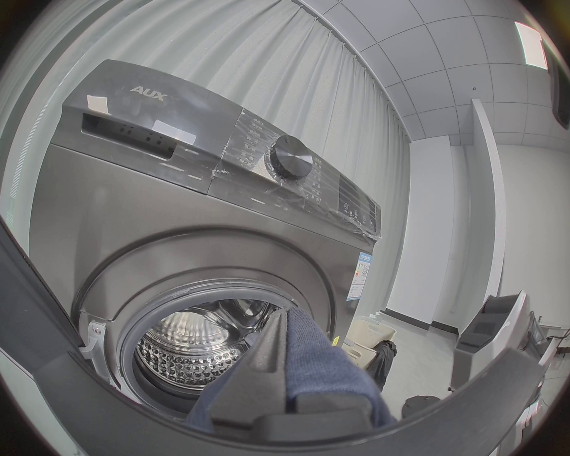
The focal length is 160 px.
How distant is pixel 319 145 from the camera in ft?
3.32

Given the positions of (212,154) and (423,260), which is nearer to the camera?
(212,154)

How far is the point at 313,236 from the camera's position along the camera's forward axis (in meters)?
0.24

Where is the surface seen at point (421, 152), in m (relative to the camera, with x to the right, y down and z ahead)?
(2.275, -1.250, 1.996)

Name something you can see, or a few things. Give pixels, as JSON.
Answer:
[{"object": "cloth", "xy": [324, 360]}]

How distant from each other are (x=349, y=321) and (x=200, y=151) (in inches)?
17.33

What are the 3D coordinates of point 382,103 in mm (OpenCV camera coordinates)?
(1308, -1658, 1578)

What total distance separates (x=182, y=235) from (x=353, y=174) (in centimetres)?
136.0

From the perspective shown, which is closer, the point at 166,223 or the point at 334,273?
the point at 166,223

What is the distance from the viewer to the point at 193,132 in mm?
133

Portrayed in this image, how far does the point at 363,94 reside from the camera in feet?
4.30

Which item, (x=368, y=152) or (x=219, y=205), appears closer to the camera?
(x=219, y=205)

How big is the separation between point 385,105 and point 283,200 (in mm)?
2572

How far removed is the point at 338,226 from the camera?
271 mm

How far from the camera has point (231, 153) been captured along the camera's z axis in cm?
15.7

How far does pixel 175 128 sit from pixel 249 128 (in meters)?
0.09

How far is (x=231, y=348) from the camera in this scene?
48.3 cm

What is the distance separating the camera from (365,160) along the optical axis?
4.370ft
